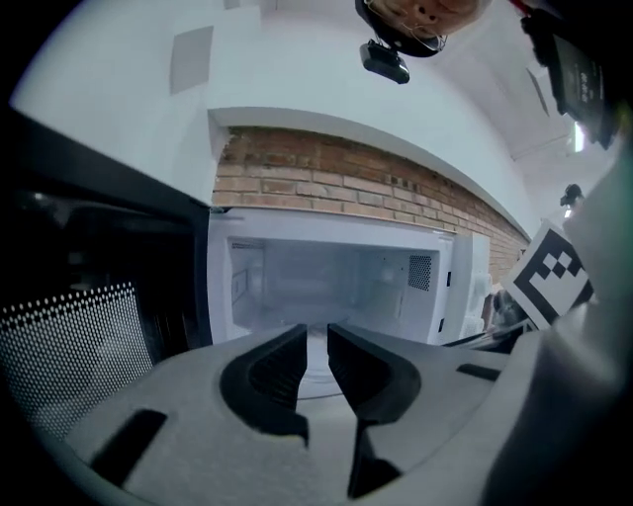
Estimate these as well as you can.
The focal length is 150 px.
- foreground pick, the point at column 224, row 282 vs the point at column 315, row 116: The point at column 224, row 282.
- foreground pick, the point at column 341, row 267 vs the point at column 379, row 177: The point at column 341, row 267.
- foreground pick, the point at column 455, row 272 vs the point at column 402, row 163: The point at column 455, row 272.
